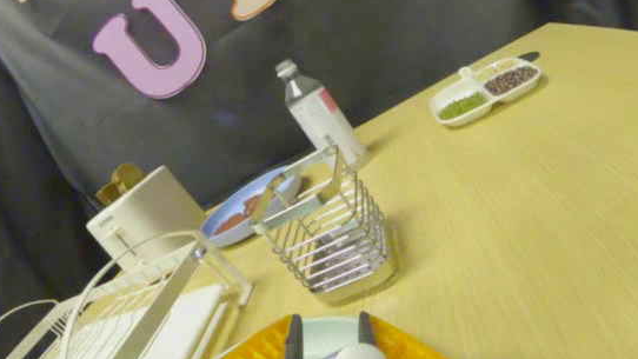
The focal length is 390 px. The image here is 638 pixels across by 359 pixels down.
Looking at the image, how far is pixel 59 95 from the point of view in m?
0.925

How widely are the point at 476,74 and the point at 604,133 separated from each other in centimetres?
29.9

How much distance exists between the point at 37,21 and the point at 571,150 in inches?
51.64

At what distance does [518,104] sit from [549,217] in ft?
0.733

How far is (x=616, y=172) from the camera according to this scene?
0.211 metres

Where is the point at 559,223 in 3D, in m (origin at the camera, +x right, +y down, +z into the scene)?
(0.155, 0.034, 0.214)

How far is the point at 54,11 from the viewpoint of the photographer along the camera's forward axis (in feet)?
2.682

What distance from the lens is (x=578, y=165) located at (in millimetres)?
245

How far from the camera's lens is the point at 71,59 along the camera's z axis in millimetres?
886

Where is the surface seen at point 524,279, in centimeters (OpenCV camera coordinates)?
(11.8, 6.8, 19.5)

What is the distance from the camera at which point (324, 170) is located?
59.3 cm

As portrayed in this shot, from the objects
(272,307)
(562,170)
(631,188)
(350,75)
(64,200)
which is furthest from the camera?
(64,200)

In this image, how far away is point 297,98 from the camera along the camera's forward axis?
0.512 meters

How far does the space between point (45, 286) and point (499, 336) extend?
1008 mm

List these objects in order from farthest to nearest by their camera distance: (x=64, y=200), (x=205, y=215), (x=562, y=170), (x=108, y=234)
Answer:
(x=64, y=200), (x=205, y=215), (x=108, y=234), (x=562, y=170)

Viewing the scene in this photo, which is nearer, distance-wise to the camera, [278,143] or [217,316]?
[217,316]

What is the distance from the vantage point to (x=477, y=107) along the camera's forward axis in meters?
0.427

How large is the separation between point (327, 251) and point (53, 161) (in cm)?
101.7

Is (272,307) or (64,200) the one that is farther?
(64,200)

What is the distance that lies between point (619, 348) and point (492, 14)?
0.738m

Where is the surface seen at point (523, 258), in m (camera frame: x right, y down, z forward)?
(0.125, 0.057, 0.209)

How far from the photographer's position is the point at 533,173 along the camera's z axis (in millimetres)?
274

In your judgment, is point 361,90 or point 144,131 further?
point 144,131
